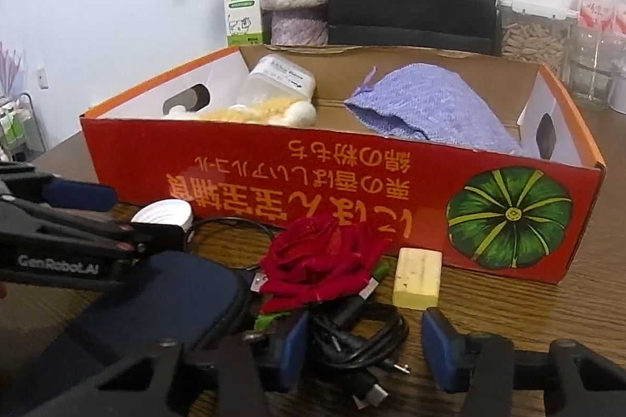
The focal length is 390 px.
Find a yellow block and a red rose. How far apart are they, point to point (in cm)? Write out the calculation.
Yellow block: pixel (418, 277), depth ≈ 18.8 cm
Red rose: pixel (326, 253), depth ≈ 17.4 cm
Gap across the image ≈ 4.4 cm
Depth gap = 18.8 − 17.4 = 1.4 cm
Distance = √(gap across the image² + depth gap²) = √(4.4² + 1.4²) = 4.6 cm
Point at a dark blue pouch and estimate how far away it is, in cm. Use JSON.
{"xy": [155, 309], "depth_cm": 14.9}
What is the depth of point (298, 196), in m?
0.208
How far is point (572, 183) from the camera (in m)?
0.160
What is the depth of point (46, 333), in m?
0.162
